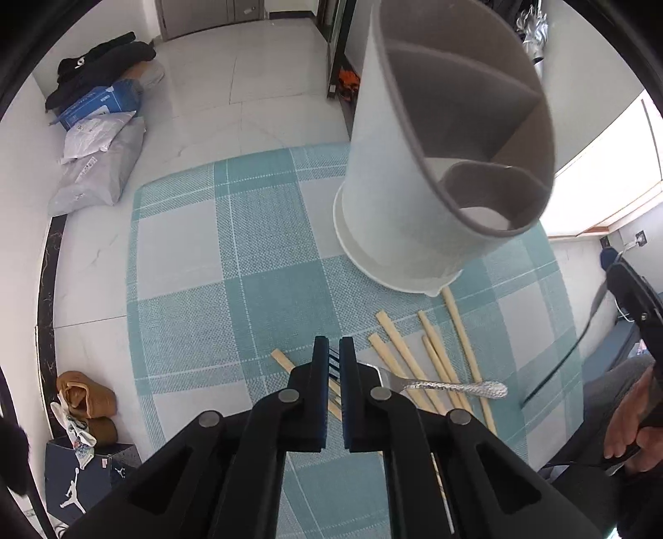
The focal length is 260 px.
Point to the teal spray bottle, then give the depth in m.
No teal spray bottle in this image.
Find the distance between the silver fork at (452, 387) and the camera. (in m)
0.167
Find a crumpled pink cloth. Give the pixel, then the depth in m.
Can't see any crumpled pink cloth.
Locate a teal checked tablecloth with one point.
(216, 265)
